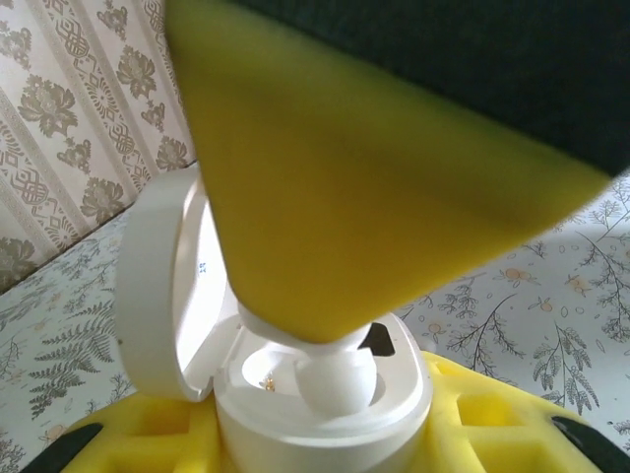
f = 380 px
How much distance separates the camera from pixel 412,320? 31.3 centimetres
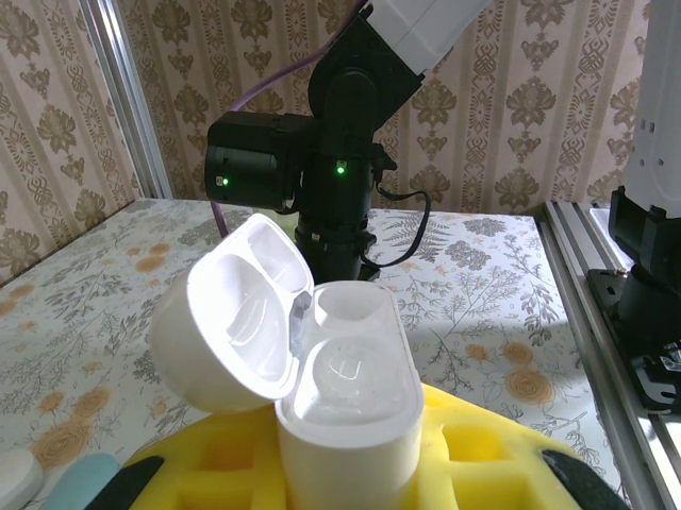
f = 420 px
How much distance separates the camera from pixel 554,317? 44.0 centimetres
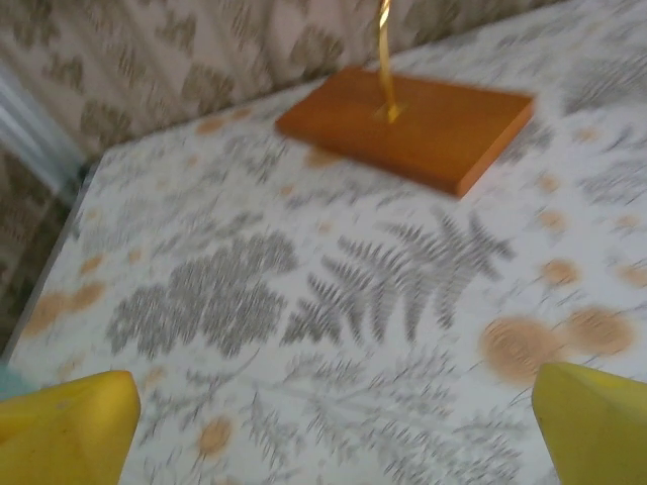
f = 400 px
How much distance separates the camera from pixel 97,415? 8.1 centimetres
